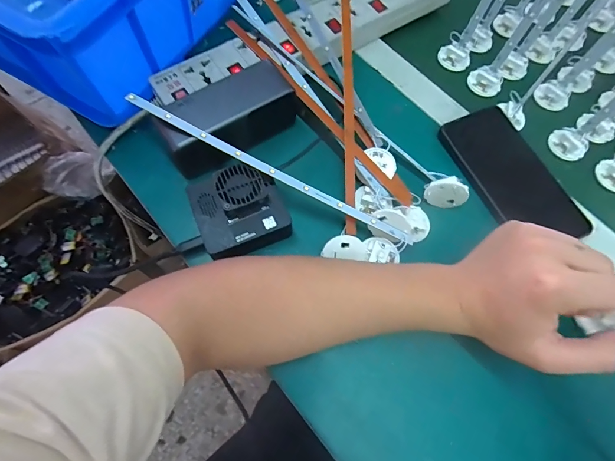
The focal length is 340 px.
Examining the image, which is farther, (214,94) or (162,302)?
(214,94)

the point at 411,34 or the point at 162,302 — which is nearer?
the point at 162,302

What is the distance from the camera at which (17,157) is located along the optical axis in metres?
0.969

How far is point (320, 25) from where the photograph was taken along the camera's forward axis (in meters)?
0.381

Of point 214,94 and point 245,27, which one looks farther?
point 245,27

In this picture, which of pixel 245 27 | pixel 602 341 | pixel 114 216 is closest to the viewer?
pixel 602 341

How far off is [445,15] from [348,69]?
0.230m

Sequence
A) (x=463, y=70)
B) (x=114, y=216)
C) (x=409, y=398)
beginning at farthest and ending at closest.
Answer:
(x=114, y=216), (x=463, y=70), (x=409, y=398)

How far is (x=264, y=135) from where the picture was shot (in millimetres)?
356

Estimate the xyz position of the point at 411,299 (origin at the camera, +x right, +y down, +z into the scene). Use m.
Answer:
(0.079, 0.053, 0.261)

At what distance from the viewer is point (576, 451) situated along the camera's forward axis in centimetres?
26.3

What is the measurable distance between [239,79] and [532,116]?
338 millimetres

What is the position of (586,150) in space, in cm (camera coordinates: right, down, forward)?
(30.9, -8.8, 38.0)

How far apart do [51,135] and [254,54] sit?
68.1 centimetres

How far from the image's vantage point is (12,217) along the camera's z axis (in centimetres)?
88.0

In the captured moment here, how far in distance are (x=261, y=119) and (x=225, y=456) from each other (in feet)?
1.457

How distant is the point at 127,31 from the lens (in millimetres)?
310

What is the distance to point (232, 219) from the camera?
0.296m

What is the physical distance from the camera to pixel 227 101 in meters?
0.317

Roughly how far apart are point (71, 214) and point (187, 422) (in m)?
0.631

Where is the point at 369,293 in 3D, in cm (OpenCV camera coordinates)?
(4.8, 4.9, 26.5)

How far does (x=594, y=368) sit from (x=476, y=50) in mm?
389

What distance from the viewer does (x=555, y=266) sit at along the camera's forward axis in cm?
21.1
